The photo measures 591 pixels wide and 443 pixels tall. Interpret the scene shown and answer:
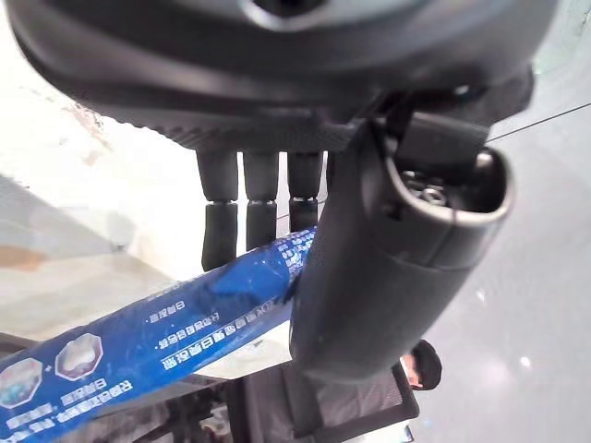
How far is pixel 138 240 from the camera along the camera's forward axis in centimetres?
20.1

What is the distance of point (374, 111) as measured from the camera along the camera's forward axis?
54 millimetres

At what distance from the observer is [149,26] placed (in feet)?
0.14

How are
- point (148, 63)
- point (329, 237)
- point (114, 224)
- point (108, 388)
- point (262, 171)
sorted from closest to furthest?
1. point (148, 63)
2. point (329, 237)
3. point (108, 388)
4. point (262, 171)
5. point (114, 224)

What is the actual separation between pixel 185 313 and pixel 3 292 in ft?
0.48

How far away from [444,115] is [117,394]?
0.13m

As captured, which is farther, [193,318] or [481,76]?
[193,318]

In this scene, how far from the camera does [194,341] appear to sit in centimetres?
10.9

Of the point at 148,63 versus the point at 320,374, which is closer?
the point at 148,63

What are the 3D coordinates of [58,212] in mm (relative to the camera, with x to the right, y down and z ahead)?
(-128, -10, 149)

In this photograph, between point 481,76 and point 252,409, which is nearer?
point 481,76

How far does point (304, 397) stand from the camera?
0.89 m

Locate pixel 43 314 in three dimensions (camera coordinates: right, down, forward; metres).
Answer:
(-0.184, 0.061, 0.202)

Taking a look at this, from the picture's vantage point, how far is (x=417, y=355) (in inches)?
37.46

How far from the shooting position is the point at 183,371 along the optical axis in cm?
10.7

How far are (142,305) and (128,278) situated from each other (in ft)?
0.34

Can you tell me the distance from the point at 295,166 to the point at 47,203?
13.1cm

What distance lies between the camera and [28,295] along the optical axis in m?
0.18

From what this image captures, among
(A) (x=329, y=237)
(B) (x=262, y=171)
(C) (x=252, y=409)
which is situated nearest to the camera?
(A) (x=329, y=237)

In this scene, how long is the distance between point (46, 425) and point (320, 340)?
4.10 inches

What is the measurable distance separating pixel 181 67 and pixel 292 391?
1.01 metres

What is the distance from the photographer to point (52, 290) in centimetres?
18.1

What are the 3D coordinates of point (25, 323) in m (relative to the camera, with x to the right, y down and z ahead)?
(-0.201, 0.069, 0.204)
